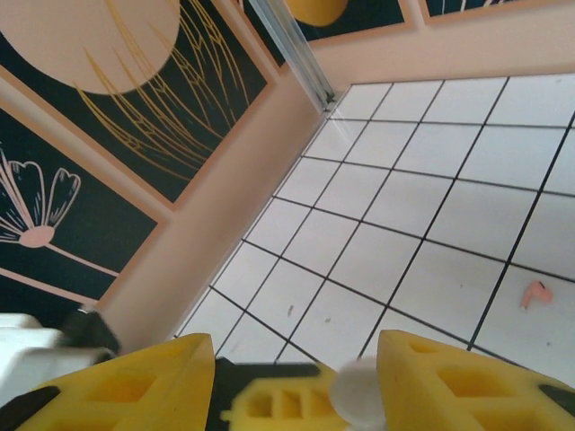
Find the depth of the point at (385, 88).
I'd estimate 0.678m.
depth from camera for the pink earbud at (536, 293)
I'd say 0.349m.
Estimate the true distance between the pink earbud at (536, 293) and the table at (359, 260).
I get 0.205m.
